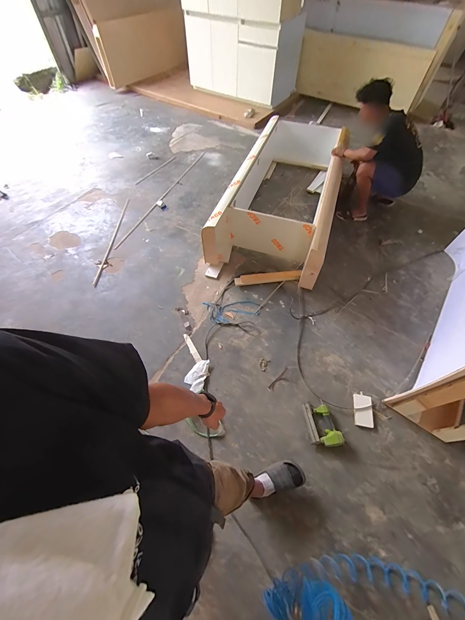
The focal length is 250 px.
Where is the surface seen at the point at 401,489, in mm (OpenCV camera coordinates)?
(813, 866, 1224)

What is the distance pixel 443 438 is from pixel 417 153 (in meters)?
2.050

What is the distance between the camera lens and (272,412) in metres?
1.385

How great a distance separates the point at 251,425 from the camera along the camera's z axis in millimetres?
1356

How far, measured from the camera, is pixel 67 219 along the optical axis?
223.5cm

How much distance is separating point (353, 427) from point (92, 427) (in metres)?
1.406

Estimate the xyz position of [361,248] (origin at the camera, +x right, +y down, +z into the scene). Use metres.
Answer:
(1.041, -0.500, 2.052)

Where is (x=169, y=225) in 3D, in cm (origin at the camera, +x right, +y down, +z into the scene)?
(-56.9, -76.6, 230.5)

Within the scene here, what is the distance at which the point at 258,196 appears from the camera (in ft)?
8.107

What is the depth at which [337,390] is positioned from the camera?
4.801 feet

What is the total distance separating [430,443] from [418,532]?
396 mm

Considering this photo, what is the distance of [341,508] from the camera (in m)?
1.172

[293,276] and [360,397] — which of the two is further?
[293,276]

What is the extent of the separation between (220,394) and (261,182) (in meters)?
2.144

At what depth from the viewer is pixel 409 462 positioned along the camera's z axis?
4.161 feet

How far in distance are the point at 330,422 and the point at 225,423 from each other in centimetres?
55.0

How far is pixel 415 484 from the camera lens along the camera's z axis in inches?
48.04

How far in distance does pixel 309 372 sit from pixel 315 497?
0.604 meters

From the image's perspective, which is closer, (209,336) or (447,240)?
(209,336)

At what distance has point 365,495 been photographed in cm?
121.6

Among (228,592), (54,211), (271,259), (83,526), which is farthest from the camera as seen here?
(54,211)

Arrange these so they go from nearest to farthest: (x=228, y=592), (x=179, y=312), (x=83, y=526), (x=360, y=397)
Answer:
(x=83, y=526) < (x=228, y=592) < (x=360, y=397) < (x=179, y=312)

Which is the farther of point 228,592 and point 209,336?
point 209,336
